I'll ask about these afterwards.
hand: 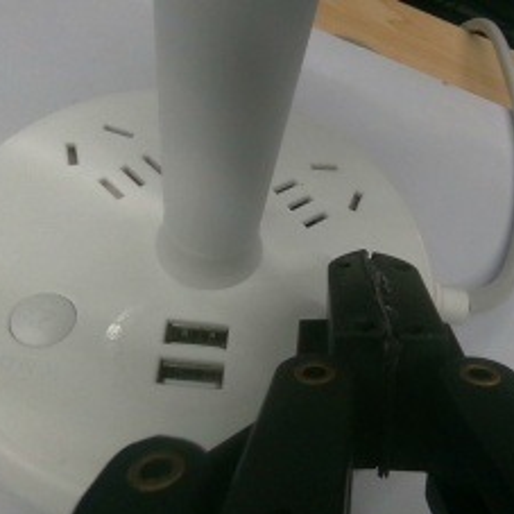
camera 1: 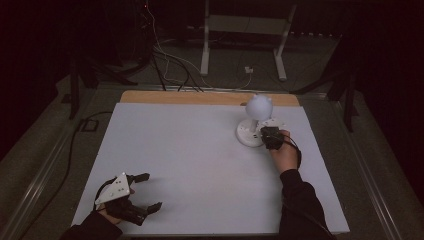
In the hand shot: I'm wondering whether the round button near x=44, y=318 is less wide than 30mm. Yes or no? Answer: Yes.
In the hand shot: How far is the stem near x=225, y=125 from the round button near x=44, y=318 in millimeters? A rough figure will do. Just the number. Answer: 56
